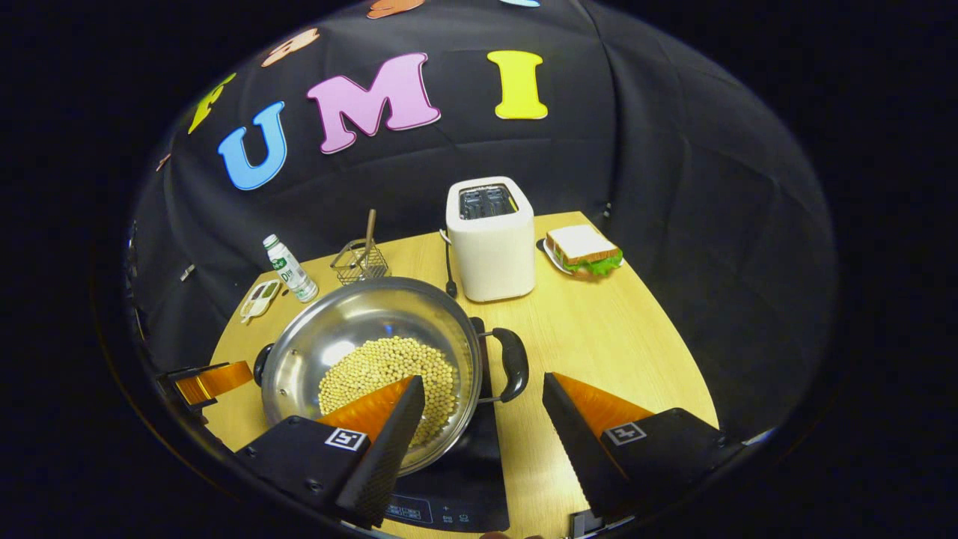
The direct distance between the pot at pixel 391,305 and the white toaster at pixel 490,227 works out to 17 cm.
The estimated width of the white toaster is 11 cm.
